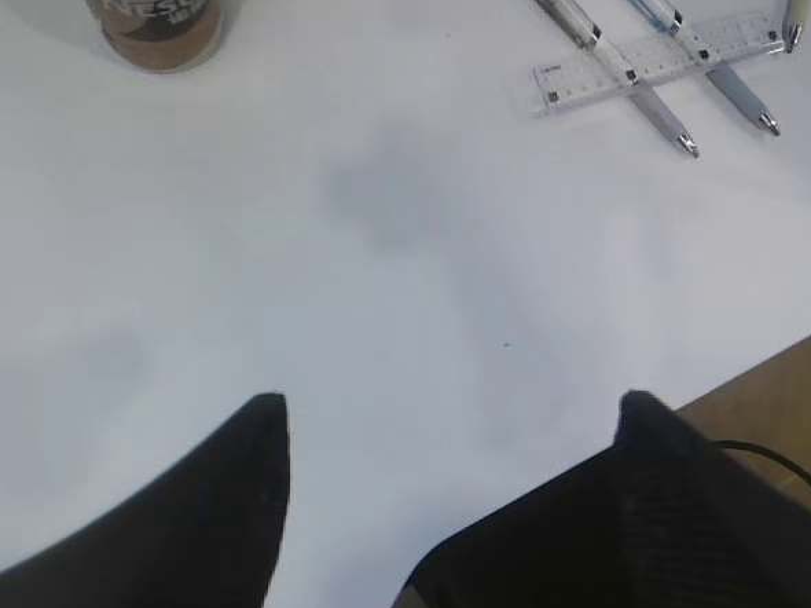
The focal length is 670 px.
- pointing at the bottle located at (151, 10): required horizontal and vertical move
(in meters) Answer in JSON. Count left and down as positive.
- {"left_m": 0.121, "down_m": -0.069}
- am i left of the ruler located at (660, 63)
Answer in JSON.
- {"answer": true}
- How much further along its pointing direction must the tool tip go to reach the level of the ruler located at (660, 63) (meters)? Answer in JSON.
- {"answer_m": 0.308}
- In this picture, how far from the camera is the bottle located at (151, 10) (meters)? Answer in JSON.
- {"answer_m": 0.279}
